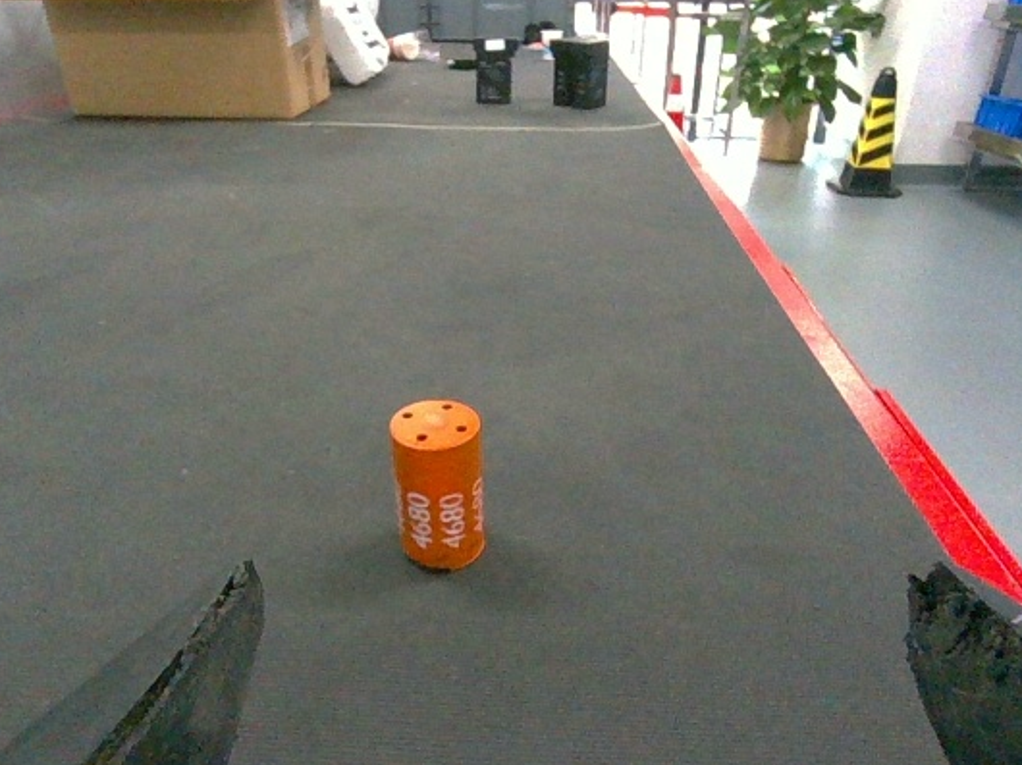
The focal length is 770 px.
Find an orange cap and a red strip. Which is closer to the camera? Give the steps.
Orange cap: pixel (436, 432), depth ≈ 36.9 cm
Red strip: pixel (967, 534), depth ≈ 42.2 cm
Depths: 36.9 < 42.2
Answer: orange cap
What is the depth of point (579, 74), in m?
1.585
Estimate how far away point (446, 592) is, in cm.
38.2
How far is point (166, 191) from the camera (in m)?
1.039
